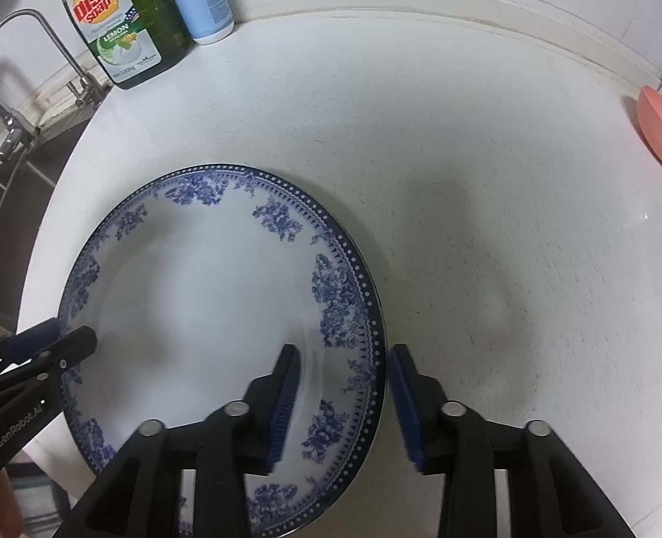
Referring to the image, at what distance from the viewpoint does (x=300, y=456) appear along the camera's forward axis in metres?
0.110

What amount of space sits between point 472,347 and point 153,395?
0.577 ft

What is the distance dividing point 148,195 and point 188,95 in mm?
144

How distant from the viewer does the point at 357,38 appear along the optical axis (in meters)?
0.240

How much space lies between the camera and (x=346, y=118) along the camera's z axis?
0.654 ft

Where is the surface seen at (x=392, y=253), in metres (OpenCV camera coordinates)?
(0.034, -0.009, 0.163)

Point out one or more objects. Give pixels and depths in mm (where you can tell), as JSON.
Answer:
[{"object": "green dish soap bottle", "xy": [122, 12]}, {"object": "white counter", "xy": [485, 181], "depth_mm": 173}]

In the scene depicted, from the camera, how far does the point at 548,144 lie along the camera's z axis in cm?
18.0

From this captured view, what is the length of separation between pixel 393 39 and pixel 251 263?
0.877 ft

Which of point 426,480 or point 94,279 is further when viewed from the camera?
point 94,279

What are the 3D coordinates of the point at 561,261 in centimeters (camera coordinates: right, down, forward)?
(14.8, -0.5, 15.1)

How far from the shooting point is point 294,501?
102mm

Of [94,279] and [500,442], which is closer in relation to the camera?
[500,442]

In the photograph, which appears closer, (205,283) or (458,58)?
(205,283)

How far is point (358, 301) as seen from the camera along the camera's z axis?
0.417 feet

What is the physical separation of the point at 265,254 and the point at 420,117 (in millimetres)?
151

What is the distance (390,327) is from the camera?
0.151 meters

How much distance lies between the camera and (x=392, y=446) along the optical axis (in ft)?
0.427
